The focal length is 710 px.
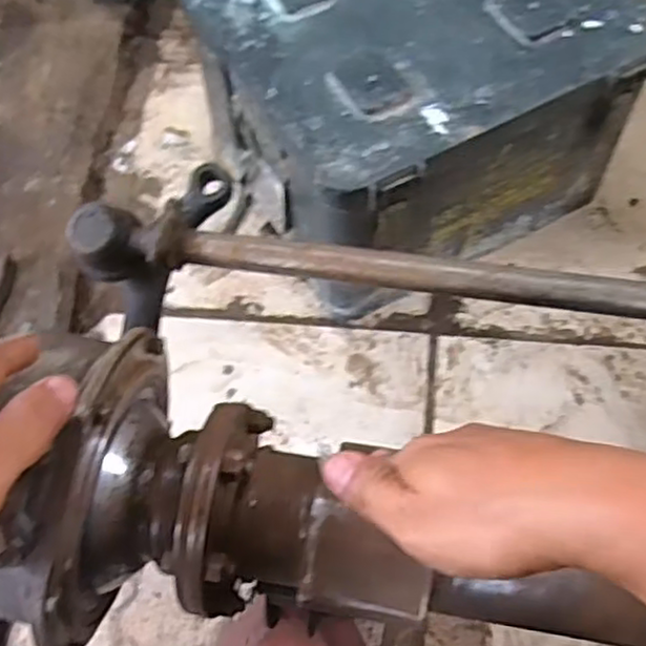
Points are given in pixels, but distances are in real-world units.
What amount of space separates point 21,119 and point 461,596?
830mm

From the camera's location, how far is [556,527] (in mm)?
240

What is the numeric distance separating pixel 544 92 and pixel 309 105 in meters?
0.21

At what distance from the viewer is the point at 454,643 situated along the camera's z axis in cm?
63.4

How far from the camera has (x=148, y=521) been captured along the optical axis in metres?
0.38

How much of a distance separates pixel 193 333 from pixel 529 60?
0.43m

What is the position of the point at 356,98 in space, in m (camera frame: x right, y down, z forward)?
(0.029, -0.195, 0.678)

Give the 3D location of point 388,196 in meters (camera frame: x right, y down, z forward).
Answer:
(0.056, -0.104, 0.651)

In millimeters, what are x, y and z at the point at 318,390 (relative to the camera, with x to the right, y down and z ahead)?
(-5, 78, 769)

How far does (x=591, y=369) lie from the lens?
776mm

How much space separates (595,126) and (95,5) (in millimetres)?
683

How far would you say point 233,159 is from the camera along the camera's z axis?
35.68 inches

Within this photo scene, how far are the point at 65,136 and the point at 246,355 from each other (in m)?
0.37

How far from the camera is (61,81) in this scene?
0.96 m

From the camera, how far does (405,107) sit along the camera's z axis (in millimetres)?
674

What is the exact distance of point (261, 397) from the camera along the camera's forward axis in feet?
2.52

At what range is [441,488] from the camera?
0.27 meters
